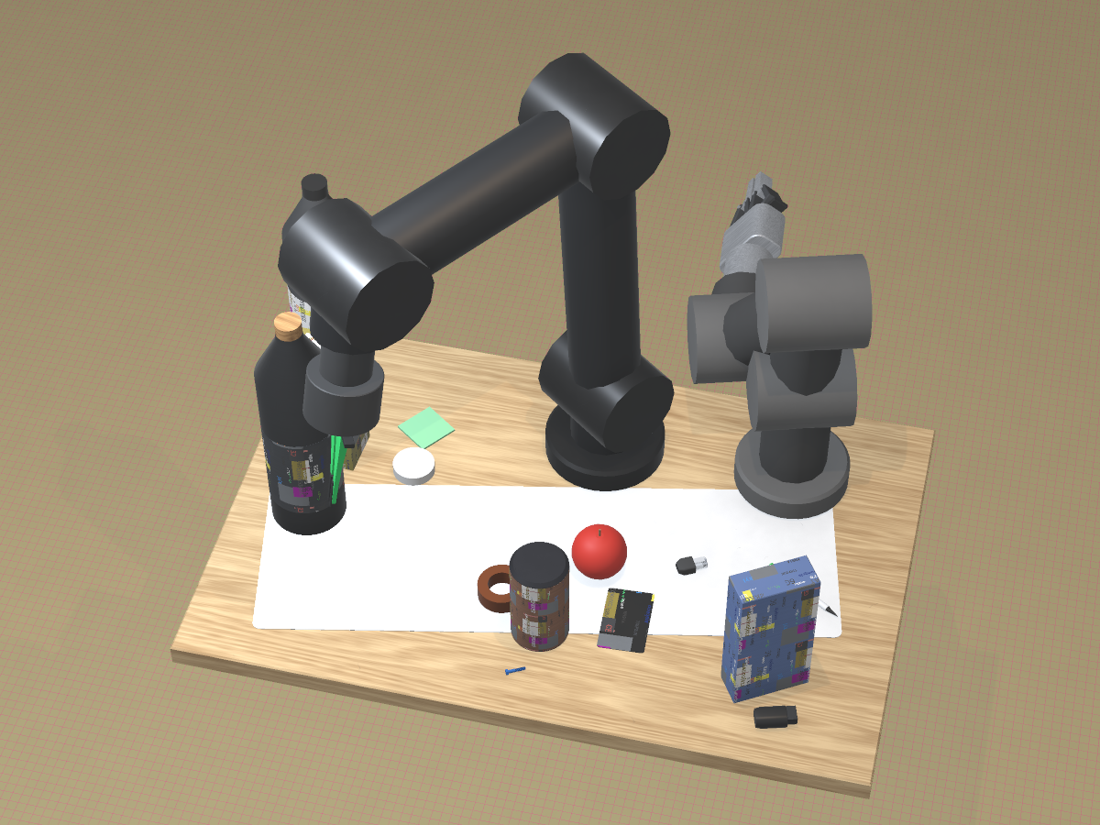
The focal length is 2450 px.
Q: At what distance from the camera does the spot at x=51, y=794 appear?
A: 353 centimetres
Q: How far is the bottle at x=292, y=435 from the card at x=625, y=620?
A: 43 centimetres
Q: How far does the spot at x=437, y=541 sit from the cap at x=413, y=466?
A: 11 centimetres
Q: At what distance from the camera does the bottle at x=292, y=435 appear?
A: 274 centimetres
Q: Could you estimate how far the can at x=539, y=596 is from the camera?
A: 267 centimetres
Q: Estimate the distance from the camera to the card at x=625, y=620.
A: 278 centimetres
